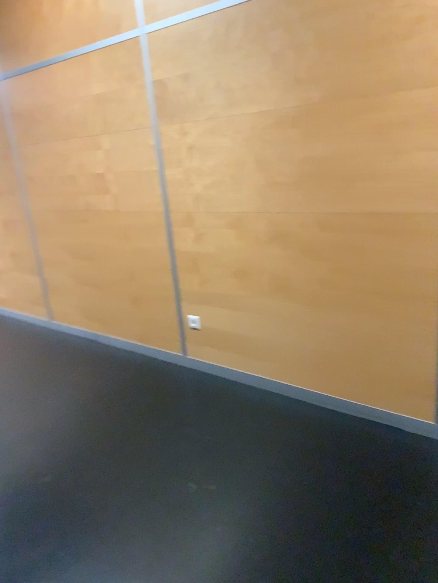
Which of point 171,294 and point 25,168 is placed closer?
point 171,294

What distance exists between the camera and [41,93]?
3.38 m

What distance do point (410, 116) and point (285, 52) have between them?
655mm

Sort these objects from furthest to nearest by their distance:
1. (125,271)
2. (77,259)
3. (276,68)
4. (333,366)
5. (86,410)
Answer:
(77,259), (125,271), (86,410), (333,366), (276,68)

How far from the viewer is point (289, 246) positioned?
2.49m

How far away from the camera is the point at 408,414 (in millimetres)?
2338

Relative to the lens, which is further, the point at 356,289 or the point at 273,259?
the point at 273,259

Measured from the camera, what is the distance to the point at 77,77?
10.2 feet

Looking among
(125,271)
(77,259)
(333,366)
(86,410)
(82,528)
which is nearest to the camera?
(82,528)

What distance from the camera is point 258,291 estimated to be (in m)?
2.71

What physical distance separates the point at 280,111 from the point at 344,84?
0.33 metres

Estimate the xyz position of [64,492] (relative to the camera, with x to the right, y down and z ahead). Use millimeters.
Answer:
(-685, 920, 2146)

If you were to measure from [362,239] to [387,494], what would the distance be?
1.10m

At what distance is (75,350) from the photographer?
367 cm

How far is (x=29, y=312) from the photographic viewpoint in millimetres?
4379

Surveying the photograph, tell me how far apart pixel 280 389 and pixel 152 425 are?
2.47ft

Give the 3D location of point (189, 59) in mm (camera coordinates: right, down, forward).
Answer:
(-151, -1189, 2539)

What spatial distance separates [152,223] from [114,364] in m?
1.05

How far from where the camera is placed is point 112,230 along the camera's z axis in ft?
10.9

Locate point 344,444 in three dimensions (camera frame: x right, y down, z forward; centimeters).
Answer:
(60, 76, 229)

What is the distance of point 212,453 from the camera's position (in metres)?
2.32

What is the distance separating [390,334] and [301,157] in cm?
95

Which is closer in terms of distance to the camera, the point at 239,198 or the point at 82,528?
the point at 82,528
